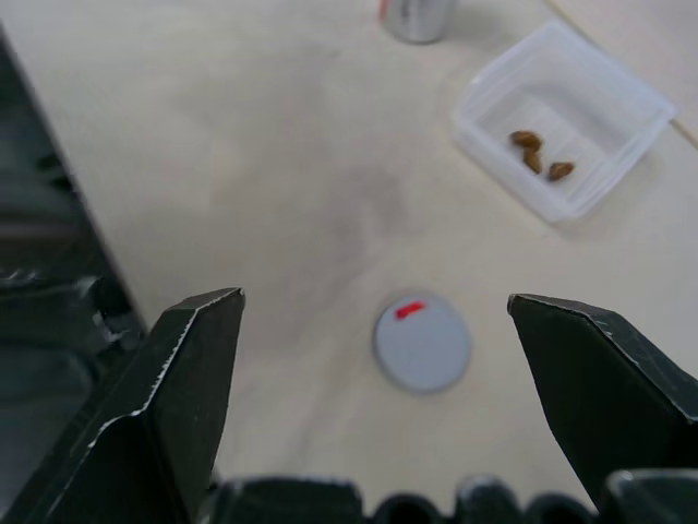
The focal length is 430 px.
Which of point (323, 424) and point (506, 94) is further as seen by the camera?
point (506, 94)

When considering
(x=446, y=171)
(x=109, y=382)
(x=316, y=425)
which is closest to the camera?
(x=109, y=382)

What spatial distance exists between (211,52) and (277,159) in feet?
0.33

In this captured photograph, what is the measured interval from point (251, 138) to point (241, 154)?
0.01m

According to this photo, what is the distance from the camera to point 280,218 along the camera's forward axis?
0.25m

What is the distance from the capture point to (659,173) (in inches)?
12.37

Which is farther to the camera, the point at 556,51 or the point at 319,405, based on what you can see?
the point at 556,51

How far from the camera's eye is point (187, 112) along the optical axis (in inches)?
10.77

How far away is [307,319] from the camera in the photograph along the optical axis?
0.23 meters

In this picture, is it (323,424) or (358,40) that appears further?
(358,40)

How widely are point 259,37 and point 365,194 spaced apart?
147 mm

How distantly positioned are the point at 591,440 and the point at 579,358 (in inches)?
0.55

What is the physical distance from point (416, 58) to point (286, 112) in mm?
114

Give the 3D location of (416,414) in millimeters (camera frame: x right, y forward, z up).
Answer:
(36, 214, -76)

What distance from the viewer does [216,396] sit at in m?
0.08

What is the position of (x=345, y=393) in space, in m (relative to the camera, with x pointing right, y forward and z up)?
(0.001, 0.216, -0.067)

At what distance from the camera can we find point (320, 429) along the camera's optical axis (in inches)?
8.13

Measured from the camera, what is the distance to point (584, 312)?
77 millimetres

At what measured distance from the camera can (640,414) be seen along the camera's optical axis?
0.06 m

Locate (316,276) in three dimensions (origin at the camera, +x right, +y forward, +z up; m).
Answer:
(-0.015, 0.242, -0.009)

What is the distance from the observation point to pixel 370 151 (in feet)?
0.93

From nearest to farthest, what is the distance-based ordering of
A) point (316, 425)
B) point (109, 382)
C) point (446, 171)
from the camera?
1. point (109, 382)
2. point (316, 425)
3. point (446, 171)

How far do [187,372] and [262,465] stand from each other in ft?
0.49
